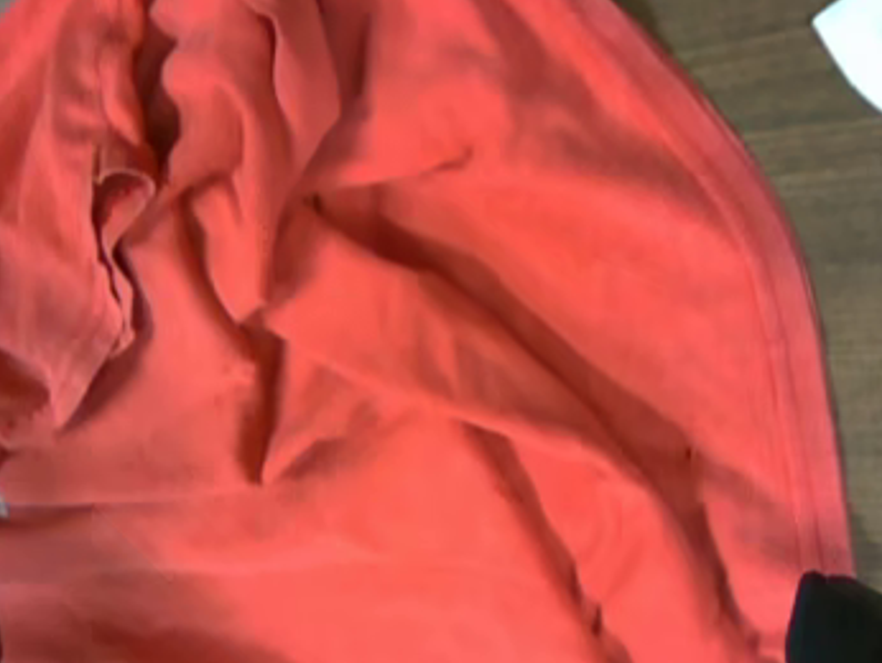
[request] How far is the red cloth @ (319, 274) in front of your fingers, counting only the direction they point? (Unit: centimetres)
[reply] 20 cm.
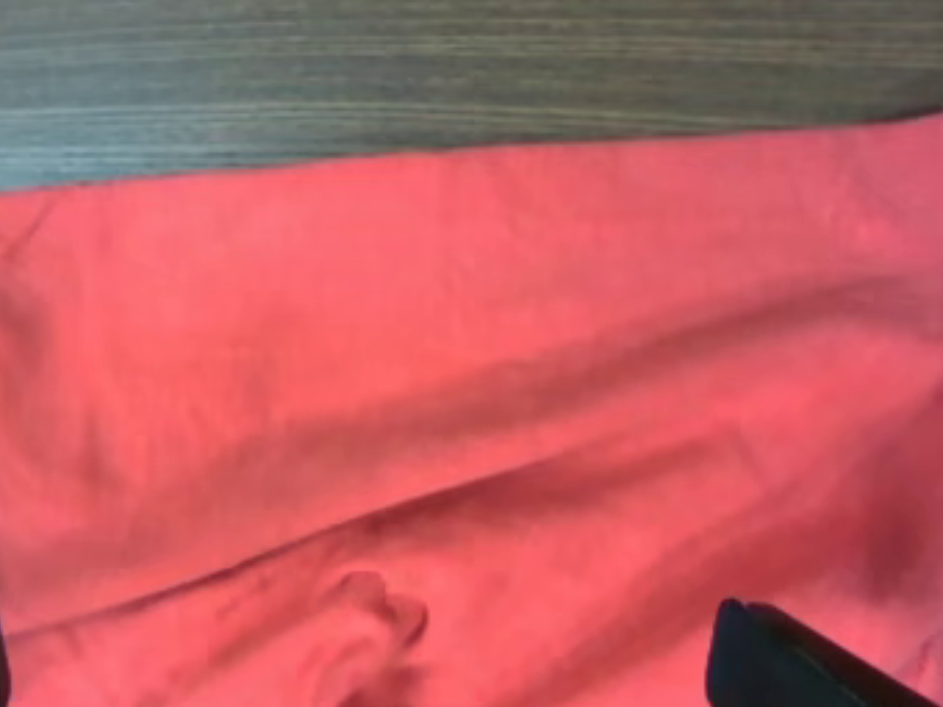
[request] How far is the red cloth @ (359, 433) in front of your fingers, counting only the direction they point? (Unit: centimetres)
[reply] 15 cm.
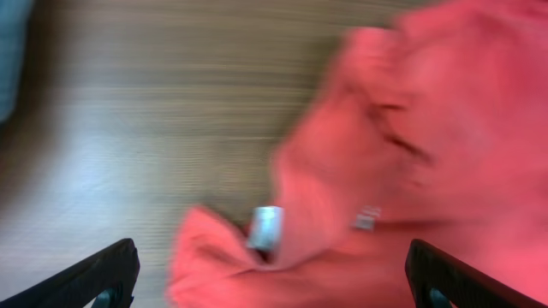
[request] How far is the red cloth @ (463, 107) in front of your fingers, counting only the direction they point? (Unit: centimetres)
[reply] 17 cm.
